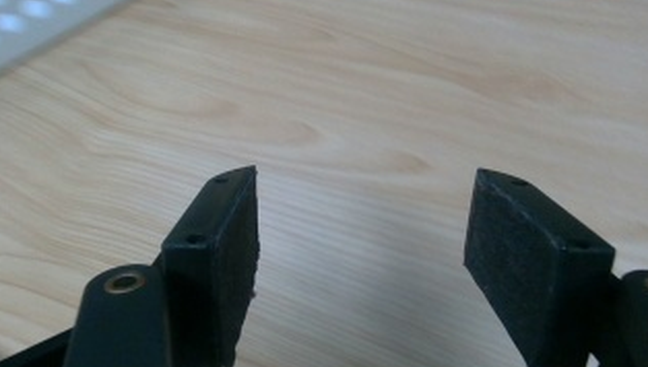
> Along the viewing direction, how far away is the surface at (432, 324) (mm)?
The camera is 152 mm from the surface at (432, 324).
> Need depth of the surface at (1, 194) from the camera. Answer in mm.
Roughly 191 mm.
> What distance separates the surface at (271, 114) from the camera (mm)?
Its depth is about 208 mm.
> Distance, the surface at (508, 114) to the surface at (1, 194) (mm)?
Roughly 225 mm in a straight line.
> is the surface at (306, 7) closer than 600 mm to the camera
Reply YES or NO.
YES
